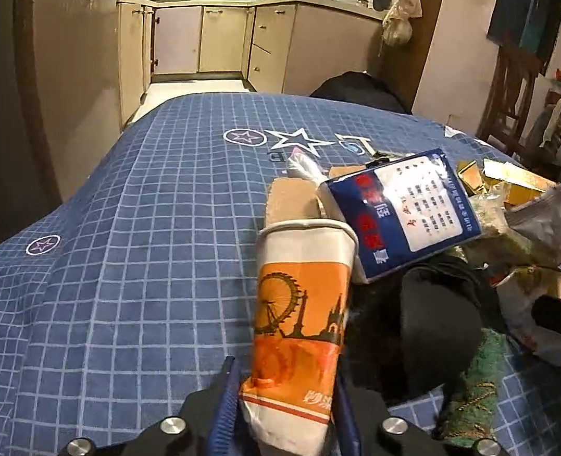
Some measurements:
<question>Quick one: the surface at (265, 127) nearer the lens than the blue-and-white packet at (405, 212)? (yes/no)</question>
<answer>no</answer>
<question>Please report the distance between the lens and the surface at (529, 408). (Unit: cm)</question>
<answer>12.2 cm</answer>
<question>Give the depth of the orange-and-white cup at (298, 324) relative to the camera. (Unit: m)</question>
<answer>0.111 m</answer>
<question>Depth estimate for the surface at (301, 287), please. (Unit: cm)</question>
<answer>11.9 cm</answer>
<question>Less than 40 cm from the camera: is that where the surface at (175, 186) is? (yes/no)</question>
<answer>yes</answer>
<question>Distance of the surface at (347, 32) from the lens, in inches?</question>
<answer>54.4 in</answer>
